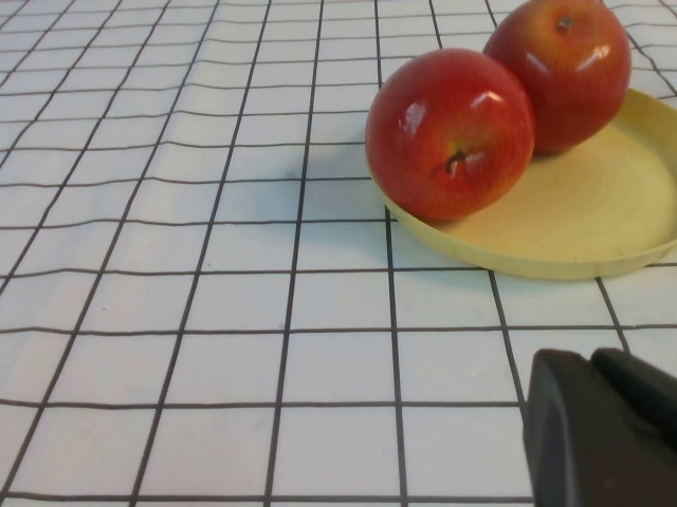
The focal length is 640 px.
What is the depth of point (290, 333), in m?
0.288
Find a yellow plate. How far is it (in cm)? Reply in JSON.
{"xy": [590, 210], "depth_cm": 33.7}
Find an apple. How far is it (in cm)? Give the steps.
Position in the image: (450, 127)
Edges: (387, 195), (510, 72)
Size in the image = √((510 - 387)² + (195 - 72)²) = 174 px
Actual size ≈ 8.1 cm
Depth = focal length · actual size / size in the image = 640 · 8.1 / 174 = 29.8 cm
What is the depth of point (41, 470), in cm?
24.5
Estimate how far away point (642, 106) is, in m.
0.385
